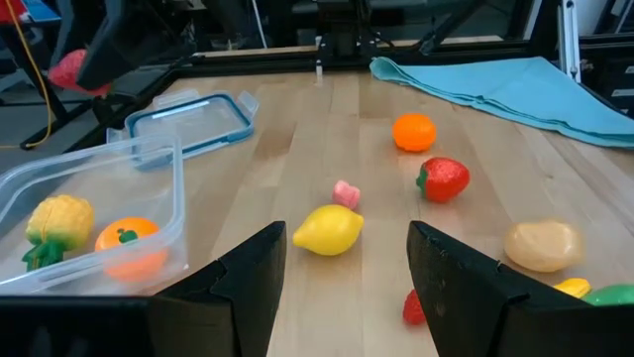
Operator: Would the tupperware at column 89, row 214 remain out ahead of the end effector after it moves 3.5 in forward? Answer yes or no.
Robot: Yes
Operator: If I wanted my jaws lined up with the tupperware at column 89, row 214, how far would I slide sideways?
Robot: 0.240 m left
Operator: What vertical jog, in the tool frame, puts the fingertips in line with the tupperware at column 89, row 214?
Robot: 0.083 m down
